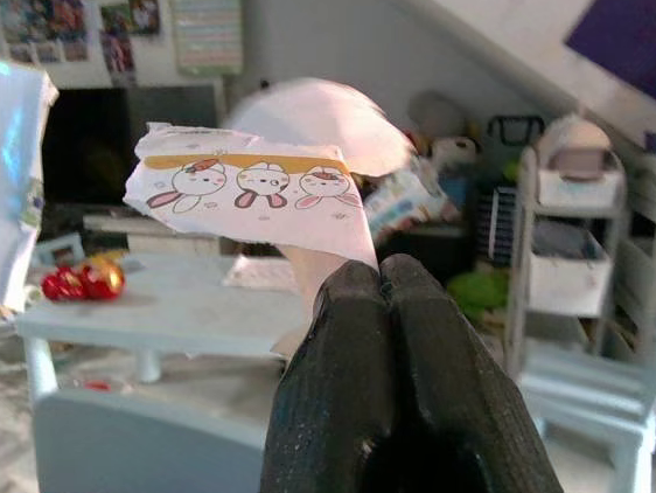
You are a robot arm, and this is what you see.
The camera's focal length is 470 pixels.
| the surface at (x=220, y=151) distance from viewpoint (cm) | 13.9 |
| the surface at (x=263, y=195) z-depth (cm) | 12.6 |
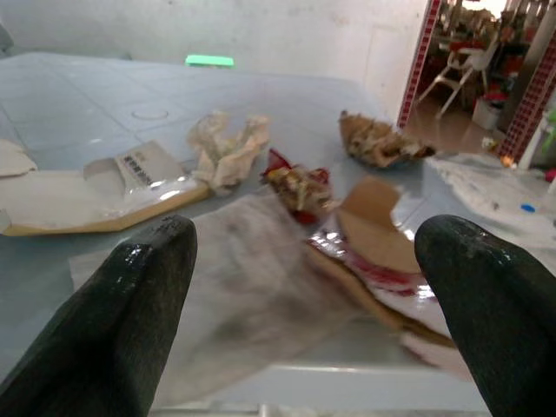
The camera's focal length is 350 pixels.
| the surface at (x=138, y=107) distance from viewpoint (cm) | 55.7 |
| the surface at (x=426, y=170) z-depth (cm) | 42.6 |
